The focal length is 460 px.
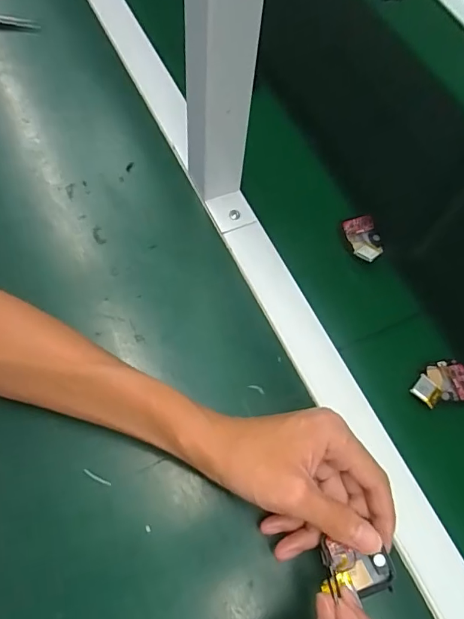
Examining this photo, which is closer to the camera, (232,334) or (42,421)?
(42,421)

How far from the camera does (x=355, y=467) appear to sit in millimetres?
292

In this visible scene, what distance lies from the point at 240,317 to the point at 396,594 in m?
0.242

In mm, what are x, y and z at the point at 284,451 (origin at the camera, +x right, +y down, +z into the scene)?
(33, 88, 285)

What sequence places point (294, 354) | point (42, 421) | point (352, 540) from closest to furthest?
1. point (352, 540)
2. point (42, 421)
3. point (294, 354)

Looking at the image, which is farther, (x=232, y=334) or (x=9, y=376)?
(x=232, y=334)

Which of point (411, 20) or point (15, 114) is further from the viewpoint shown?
point (411, 20)

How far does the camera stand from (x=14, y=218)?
434mm

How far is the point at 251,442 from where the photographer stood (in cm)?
29.5

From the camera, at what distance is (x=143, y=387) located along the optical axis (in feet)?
1.030

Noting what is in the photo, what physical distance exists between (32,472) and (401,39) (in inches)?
27.88

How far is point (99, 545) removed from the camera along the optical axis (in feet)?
1.054

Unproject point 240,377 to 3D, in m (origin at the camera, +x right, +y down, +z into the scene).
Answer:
(0.007, 0.056, 0.377)

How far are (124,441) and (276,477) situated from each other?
0.133 meters

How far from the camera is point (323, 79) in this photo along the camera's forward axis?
2.225 ft

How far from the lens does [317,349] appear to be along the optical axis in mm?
397

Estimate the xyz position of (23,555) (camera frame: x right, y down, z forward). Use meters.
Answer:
(-0.141, 0.166, 0.313)

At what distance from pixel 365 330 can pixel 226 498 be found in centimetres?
18.8

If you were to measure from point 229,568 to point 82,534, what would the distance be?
0.348 ft

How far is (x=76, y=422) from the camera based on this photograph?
351mm

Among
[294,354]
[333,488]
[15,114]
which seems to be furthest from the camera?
[15,114]

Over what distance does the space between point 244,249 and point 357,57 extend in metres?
0.410

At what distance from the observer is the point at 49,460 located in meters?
0.339
